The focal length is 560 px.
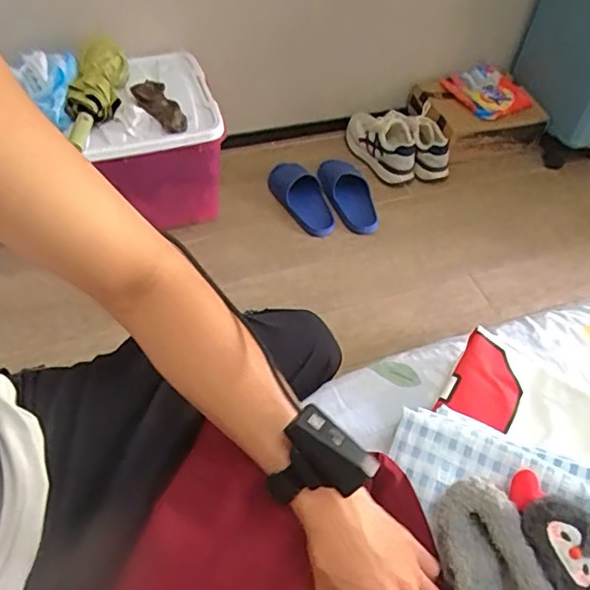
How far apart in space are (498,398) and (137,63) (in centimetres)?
112.5

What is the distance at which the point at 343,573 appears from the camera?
0.424m

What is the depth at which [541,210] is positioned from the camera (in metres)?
1.470

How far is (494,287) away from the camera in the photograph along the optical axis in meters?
1.353

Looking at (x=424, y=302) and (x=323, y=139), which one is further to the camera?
(x=323, y=139)

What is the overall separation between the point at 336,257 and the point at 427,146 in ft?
1.370

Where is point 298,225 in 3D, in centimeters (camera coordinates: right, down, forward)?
(1.0, -17.4, 144.1)

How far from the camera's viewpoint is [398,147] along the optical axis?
4.997 feet

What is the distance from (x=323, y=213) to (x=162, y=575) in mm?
1041

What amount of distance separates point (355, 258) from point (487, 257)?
1.086 feet

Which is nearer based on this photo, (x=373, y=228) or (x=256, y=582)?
(x=256, y=582)

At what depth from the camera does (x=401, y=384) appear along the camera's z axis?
66.8 centimetres

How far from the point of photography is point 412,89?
1705 mm

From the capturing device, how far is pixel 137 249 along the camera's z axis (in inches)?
15.96

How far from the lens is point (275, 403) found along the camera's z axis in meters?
0.419

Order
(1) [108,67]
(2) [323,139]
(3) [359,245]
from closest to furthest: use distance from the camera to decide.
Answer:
(1) [108,67], (3) [359,245], (2) [323,139]

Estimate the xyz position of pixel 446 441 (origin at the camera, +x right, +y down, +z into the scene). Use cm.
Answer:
(15.2, 14.7, 54.7)

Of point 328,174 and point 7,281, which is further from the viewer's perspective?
point 328,174

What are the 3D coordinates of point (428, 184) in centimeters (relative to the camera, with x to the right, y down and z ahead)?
(36.9, -30.3, 156.0)

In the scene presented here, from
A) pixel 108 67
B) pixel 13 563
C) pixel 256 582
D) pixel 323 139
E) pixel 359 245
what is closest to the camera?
pixel 13 563

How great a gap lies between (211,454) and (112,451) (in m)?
0.139

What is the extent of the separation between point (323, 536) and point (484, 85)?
1.505 meters

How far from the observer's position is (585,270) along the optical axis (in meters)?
1.399
